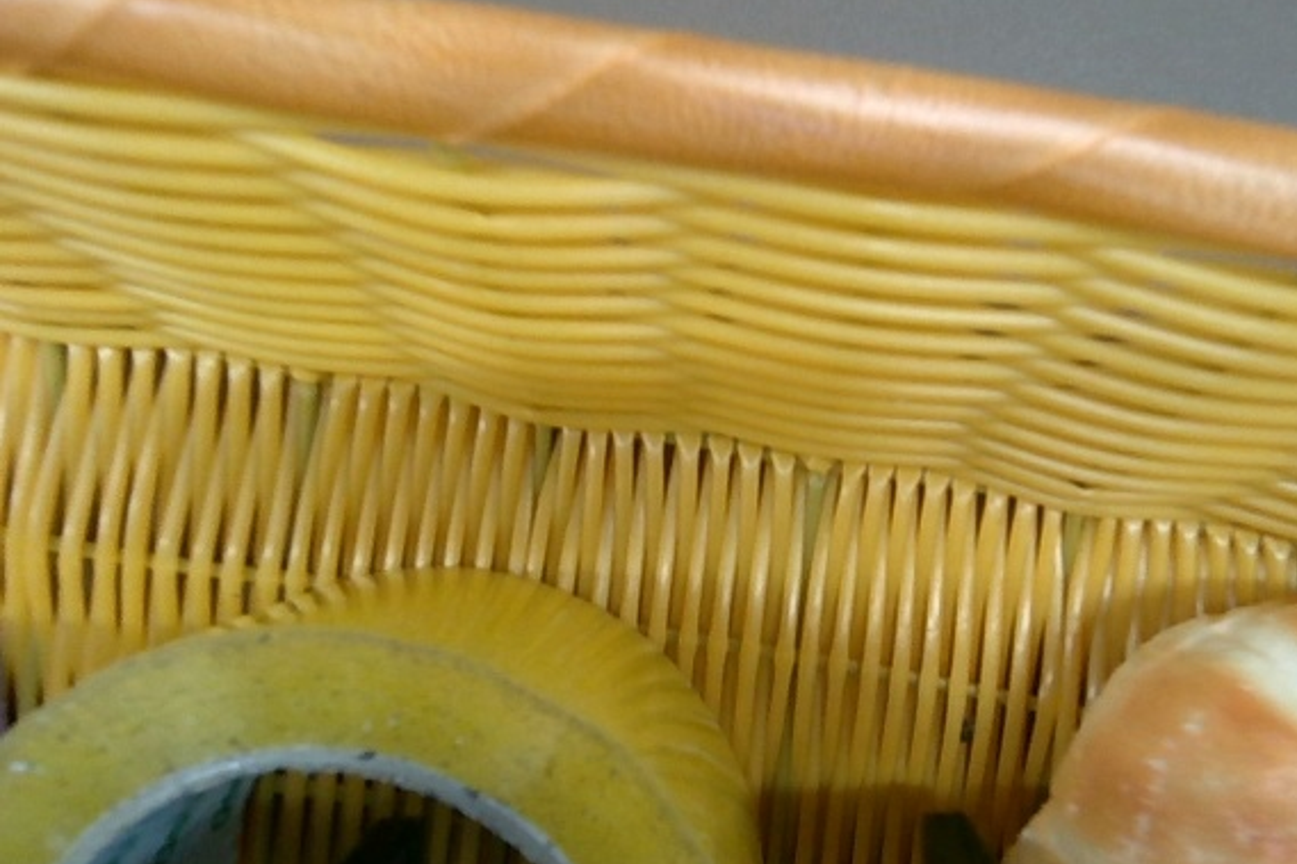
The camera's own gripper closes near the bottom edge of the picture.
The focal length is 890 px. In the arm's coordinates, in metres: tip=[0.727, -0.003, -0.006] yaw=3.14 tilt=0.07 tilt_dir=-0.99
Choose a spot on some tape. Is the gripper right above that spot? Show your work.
Tape: at (457, 689)
Where the gripper would land: (676, 830)
Offset right in the picture ~ -0.021 m
Offset up in the picture ~ 0.041 m
Picture right, in the arm's axes = (cos(yaw), sin(yaw)) = (cos(3.14), sin(3.14)) = (-1.000, 0.002)
Picture up, in the arm's axes = (-sin(yaw), cos(yaw)) = (-0.002, -1.000)
Move = offset right * picture right + offset up * picture up = -0.021 * (-1.000, 0.002) + 0.041 * (-0.002, -1.000) = (0.021, -0.041) m
Goal = tip + move = (0.727, -0.003) + (0.021, -0.041) = (0.748, -0.044) m
Distance to move = sqrt(0.021**2 + (-0.041)**2) = 0.046 m
Lined up (within 0.02 m)? 0.046 >= 0.02, so no
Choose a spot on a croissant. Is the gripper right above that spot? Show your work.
Croissant: at (1254, 805)
Where the gripper would land: (676, 830)
Offset right in the picture ~ 0.079 m
Offset up in the picture ~ 0.023 m
Picture right, in the arm's axes = (cos(yaw), sin(yaw)) = (cos(3.14), sin(3.14)) = (-1.000, 0.002)
Picture up, in the arm's axes = (-sin(yaw), cos(yaw)) = (-0.002, -1.000)
Move = offset right * picture right + offset up * picture up = 0.079 * (-1.000, 0.002) + 0.023 * (-0.002, -1.000) = (-0.079, -0.023) m
Goal = tip + move = (0.727, -0.003) + (-0.079, -0.023) = (0.648, -0.026) m
Distance to move = sqrt((-0.079)**2 + (-0.023)**2) = 0.082 m
Lined up (within 0.02 m)? 0.082 >= 0.02, so no
